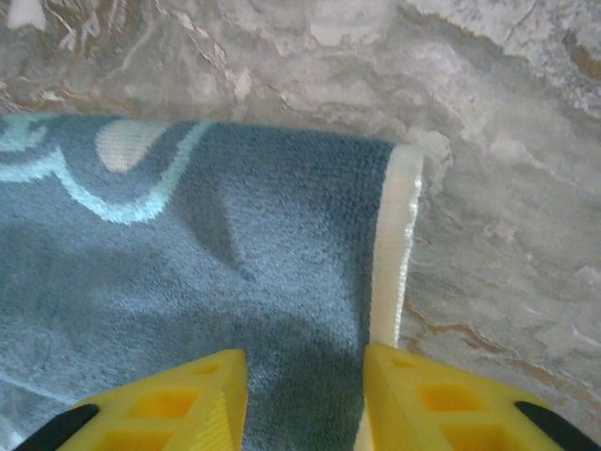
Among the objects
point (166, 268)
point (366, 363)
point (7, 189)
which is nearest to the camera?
point (366, 363)

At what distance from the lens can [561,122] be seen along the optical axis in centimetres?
8.9

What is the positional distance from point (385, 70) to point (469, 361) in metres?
0.083

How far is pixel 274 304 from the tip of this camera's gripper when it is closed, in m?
0.018

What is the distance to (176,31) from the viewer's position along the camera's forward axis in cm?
12.4

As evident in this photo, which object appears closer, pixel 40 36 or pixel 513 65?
pixel 513 65

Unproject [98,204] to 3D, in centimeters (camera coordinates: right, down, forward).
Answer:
(-6.5, -0.7, 11.6)

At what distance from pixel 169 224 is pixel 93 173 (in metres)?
0.032

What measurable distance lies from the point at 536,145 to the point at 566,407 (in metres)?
0.067

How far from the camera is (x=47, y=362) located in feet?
0.415

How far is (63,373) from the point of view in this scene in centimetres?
12.5

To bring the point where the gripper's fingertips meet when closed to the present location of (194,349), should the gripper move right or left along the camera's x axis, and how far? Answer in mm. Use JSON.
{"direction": "left", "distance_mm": 33}

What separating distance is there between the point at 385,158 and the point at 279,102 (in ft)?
0.139

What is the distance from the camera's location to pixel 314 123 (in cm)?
11.0

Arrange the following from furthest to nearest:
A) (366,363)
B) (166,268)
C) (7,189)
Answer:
(7,189) → (166,268) → (366,363)

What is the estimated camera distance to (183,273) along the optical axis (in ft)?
0.358

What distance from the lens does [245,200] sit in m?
0.096

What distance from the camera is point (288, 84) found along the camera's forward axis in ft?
0.366

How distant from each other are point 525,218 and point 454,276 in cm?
2.3

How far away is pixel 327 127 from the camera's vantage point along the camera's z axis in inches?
4.27

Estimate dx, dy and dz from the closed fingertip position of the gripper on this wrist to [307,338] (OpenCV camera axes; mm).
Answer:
(0, -5, 5)

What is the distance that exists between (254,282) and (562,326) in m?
0.080

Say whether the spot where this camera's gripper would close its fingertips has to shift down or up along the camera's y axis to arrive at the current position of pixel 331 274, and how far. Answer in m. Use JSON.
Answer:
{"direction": "up", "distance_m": 0.023}

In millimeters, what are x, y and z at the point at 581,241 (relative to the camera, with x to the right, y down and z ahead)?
(69, 4, 89)

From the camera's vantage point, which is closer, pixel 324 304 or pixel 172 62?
pixel 324 304

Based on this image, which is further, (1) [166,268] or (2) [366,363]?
(1) [166,268]

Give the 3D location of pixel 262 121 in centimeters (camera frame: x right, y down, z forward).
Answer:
(-1.2, -3.3, 11.5)
